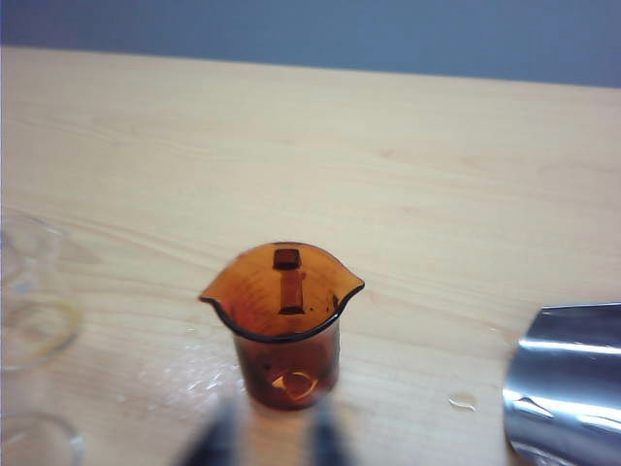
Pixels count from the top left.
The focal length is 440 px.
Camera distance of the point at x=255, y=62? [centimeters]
58.3 cm

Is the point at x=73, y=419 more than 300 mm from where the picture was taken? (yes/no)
no

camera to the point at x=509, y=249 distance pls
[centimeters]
29.4 cm

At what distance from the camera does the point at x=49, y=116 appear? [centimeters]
47.3 cm

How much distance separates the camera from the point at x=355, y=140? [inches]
16.3 in

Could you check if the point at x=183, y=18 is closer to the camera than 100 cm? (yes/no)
yes

